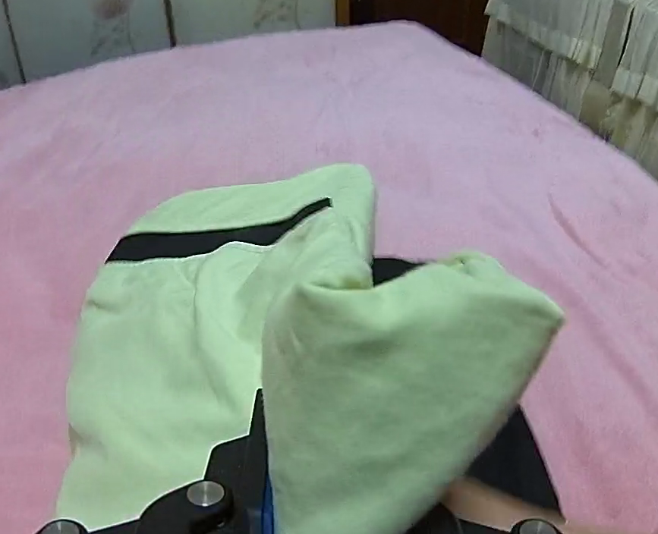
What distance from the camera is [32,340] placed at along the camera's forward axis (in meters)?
0.34

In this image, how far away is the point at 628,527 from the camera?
0.22 meters

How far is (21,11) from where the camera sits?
1368 millimetres

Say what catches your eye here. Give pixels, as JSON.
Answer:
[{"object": "light green garment", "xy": [184, 348]}]

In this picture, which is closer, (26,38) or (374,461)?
(374,461)

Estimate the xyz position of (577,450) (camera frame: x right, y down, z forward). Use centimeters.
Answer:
(16.9, 12.0, 26.4)

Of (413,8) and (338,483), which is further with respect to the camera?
(413,8)

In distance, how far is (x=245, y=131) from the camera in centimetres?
65.3

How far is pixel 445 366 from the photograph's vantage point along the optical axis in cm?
7.0

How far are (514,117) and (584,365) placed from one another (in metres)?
0.48

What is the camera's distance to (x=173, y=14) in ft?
5.15

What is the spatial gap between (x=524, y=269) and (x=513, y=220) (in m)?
0.08

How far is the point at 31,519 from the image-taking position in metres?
0.22

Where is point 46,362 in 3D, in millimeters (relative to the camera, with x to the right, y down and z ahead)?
(-228, 76, 325)

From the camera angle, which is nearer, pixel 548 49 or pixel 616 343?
pixel 616 343

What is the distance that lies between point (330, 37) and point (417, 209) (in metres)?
0.81

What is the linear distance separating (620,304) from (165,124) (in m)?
0.68

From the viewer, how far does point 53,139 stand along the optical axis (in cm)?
70.6
